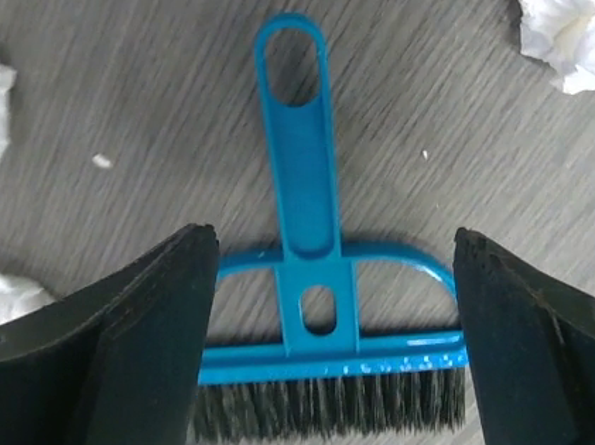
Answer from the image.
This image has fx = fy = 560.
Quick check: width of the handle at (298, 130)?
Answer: 2 cm
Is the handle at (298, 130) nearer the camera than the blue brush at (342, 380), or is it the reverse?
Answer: The handle
